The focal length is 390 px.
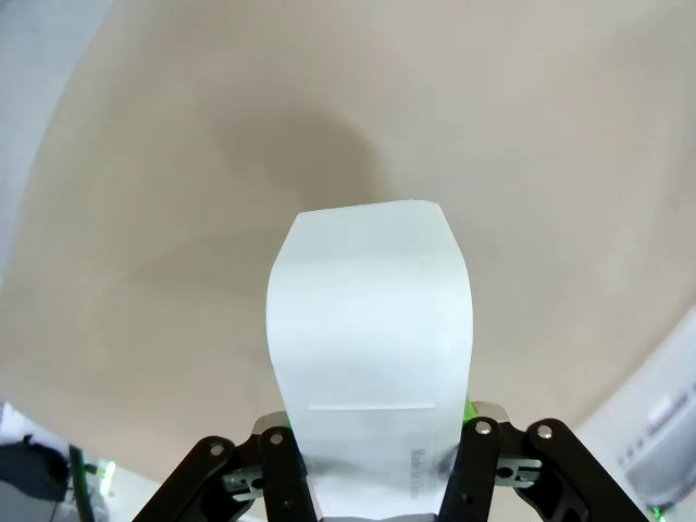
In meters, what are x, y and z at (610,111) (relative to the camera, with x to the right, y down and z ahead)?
(0.147, -0.087, 0.174)

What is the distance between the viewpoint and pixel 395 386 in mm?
92

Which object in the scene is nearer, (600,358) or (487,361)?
(487,361)

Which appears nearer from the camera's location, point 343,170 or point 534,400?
point 343,170

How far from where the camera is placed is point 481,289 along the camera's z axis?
0.220m

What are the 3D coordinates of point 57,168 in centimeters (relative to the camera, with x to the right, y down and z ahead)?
(-14.4, -4.9, 15.3)

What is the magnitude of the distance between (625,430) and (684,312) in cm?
14.2

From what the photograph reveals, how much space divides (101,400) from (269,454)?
20.0 centimetres

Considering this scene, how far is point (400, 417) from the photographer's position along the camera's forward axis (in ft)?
0.314

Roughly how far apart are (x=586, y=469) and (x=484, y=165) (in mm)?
146

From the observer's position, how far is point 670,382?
26.0 centimetres

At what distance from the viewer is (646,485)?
1.108 feet

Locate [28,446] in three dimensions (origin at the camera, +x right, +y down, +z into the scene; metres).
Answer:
(-0.863, 0.485, 0.730)

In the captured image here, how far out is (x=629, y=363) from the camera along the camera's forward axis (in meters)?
0.288

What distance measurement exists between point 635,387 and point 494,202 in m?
0.266

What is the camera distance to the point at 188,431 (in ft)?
0.809

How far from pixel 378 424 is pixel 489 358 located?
6.94 inches

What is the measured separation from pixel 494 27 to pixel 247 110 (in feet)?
0.390

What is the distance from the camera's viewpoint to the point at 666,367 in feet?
0.898

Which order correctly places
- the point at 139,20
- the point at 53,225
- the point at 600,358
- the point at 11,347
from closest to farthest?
the point at 139,20, the point at 53,225, the point at 11,347, the point at 600,358

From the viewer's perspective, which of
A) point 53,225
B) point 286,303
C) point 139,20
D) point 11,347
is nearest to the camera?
point 286,303

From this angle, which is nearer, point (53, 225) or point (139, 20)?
point (139, 20)

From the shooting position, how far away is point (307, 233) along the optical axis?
0.109 metres
